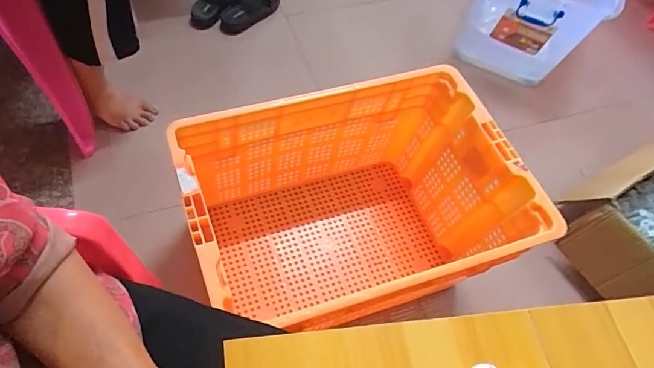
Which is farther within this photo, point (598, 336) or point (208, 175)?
point (208, 175)

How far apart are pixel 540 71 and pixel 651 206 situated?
1.534ft

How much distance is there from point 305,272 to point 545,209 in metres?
0.48

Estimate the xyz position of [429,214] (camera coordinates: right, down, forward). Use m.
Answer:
(0.235, 0.074, 1.019)

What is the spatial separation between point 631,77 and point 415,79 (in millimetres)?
847

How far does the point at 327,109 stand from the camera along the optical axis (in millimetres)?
840

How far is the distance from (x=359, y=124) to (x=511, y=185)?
12.68 inches

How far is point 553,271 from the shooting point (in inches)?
40.54

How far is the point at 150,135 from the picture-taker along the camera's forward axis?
3.630 feet

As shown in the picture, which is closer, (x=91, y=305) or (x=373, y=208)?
(x=91, y=305)

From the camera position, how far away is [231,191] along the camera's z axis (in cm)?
95.3

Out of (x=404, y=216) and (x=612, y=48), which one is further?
(x=612, y=48)

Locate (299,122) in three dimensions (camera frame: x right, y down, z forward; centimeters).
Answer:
(-6.0, -12.2, 84.8)

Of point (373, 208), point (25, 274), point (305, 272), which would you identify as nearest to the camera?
point (25, 274)

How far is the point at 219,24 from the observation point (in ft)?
4.44

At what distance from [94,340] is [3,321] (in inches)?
2.88

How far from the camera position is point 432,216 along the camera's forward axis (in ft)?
3.32

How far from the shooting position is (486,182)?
84.0 cm

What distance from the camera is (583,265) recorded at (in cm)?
100.8

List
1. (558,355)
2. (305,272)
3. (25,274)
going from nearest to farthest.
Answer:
(25,274), (558,355), (305,272)

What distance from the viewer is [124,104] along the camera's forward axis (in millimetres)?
1046

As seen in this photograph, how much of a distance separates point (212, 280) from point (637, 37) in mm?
1375

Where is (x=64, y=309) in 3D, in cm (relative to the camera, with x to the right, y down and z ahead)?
(-20.6, 9.8, 29.4)
